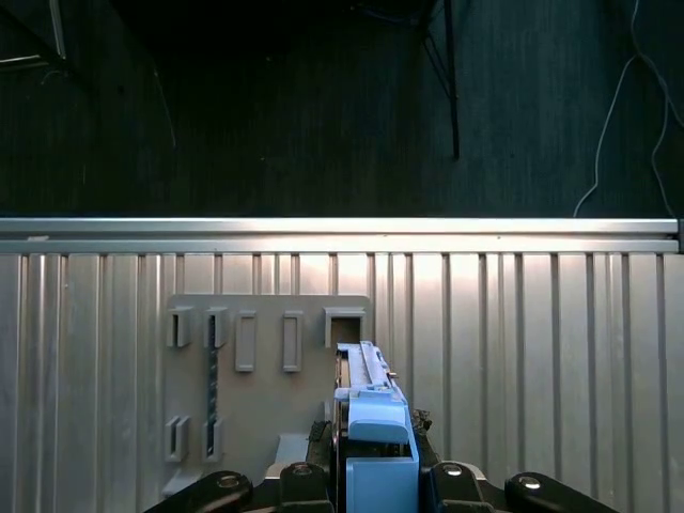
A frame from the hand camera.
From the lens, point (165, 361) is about 430 mm away.
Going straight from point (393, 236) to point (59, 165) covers 1210 mm.
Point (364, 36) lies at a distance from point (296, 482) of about 1372 mm.
